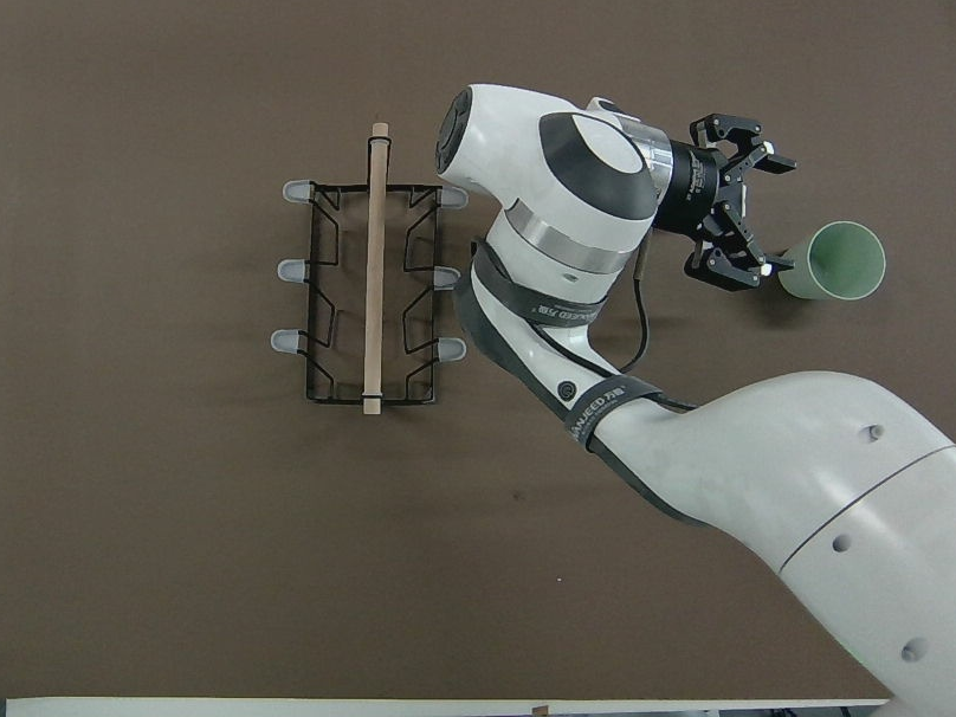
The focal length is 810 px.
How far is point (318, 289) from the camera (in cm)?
84.9
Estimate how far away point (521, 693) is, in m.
0.81
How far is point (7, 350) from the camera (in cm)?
84.5
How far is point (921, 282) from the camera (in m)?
0.85
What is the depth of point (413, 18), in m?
0.89
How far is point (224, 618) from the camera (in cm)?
81.7
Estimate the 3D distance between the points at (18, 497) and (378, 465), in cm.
37.0
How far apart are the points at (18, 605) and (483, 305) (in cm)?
57.8
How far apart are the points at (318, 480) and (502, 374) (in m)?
0.22
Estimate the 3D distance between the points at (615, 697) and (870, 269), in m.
0.49
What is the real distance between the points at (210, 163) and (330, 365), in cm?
25.4
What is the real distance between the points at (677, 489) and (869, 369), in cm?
51.2
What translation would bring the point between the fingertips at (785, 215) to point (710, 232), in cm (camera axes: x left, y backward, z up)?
8.8, 4.9, -1.9
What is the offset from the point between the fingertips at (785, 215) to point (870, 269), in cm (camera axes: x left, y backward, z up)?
-11.7, -6.5, -4.6
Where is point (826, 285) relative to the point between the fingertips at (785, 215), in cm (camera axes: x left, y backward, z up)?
-9.1, -9.5, -6.2
